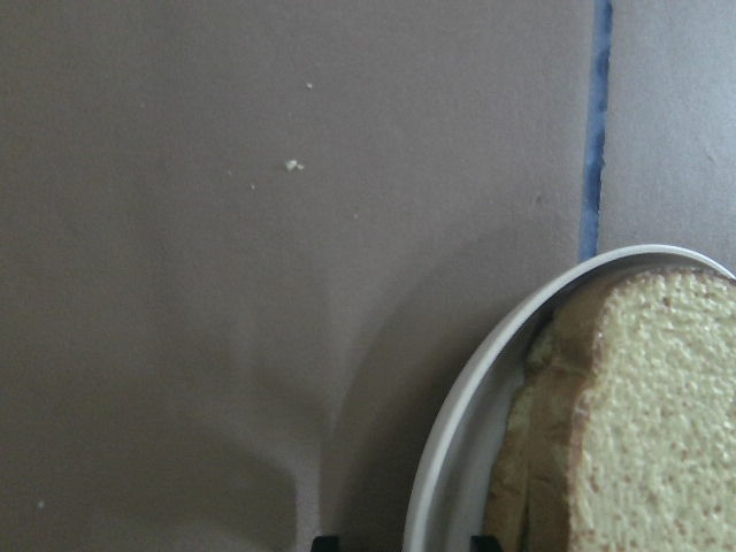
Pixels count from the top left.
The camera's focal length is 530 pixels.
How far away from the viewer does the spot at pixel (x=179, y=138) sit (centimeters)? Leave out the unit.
14.5
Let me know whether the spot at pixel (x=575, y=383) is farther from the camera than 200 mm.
no
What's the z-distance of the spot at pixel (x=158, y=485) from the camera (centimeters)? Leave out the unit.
14.6
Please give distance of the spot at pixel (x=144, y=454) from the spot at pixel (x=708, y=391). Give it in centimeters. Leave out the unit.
16.6
